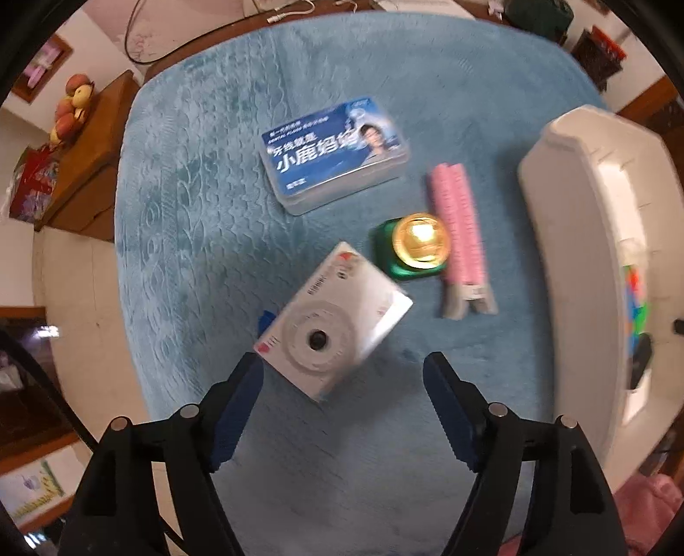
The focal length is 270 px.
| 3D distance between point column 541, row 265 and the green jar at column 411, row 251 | 0.13m. |
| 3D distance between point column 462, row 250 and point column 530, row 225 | 0.08m. |
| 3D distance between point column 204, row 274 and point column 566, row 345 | 0.28m. |
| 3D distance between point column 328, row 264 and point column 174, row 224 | 0.14m. |
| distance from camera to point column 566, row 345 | 0.15m. |
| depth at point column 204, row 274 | 0.18m. |
